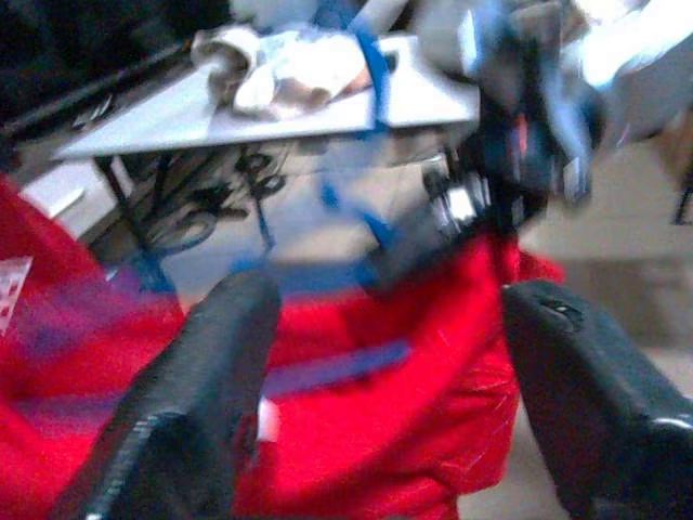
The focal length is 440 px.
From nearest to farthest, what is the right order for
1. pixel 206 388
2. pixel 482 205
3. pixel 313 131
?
1. pixel 206 388
2. pixel 482 205
3. pixel 313 131

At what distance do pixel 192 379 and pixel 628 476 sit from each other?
6.3 cm

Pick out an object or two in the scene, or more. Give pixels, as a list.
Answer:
- blue hanger [324, 368]
- red shirt [379, 424]

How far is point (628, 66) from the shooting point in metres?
0.220

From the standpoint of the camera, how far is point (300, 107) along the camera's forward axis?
834 mm

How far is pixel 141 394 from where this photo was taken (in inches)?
2.40

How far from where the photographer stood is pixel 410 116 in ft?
2.483

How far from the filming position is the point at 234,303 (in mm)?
81

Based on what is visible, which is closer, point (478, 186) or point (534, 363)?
point (534, 363)

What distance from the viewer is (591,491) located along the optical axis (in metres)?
0.067

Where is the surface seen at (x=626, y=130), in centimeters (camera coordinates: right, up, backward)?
(14.9, 7.0, -23.7)

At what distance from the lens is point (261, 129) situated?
2.684 ft

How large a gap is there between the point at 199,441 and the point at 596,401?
57 millimetres

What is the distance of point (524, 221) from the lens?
24.4cm

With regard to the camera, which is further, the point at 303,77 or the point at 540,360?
the point at 303,77

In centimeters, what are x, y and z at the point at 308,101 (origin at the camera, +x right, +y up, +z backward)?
(-8.2, 29.8, -83.3)

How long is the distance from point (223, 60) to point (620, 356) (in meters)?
0.925

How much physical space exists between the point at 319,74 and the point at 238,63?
163 millimetres
